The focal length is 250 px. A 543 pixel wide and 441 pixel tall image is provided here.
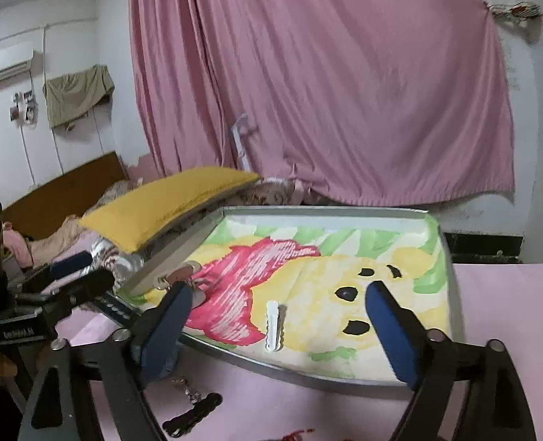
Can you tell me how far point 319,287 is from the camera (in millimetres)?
250

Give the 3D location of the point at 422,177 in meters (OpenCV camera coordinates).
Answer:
(0.779, -0.220, 1.080)

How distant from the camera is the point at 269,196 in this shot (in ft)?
3.37

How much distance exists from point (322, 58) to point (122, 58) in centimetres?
193.7

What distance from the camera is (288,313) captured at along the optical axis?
0.23 m

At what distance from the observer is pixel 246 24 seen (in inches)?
41.75

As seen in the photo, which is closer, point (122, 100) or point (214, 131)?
point (214, 131)

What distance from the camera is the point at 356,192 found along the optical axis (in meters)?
1.31

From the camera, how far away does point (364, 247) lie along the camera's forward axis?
0.968 ft

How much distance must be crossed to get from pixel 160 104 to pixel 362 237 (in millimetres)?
1876

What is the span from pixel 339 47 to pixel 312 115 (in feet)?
1.32

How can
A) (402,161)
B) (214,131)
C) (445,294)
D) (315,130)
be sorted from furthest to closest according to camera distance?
(214,131) → (315,130) → (402,161) → (445,294)

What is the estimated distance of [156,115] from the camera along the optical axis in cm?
167.7

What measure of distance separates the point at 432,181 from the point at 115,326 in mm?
1346

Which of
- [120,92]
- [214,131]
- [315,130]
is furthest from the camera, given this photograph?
[120,92]

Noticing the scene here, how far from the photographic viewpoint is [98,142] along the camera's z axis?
206.2cm

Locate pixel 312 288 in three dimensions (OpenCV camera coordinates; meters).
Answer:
(0.043, 0.072, 0.251)

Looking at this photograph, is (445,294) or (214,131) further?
(214,131)

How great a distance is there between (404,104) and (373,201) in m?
0.56

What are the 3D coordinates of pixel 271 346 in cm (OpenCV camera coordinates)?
(-0.1, 10.7, 19.0)

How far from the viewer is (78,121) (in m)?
1.81

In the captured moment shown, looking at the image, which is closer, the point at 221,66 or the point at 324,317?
the point at 324,317

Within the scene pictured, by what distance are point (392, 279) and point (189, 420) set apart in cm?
23.6
